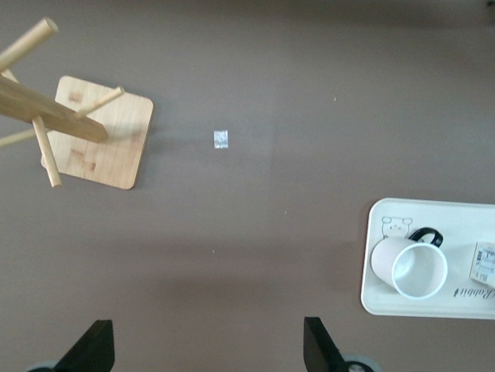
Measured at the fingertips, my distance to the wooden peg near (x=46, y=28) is 232 millimeters.
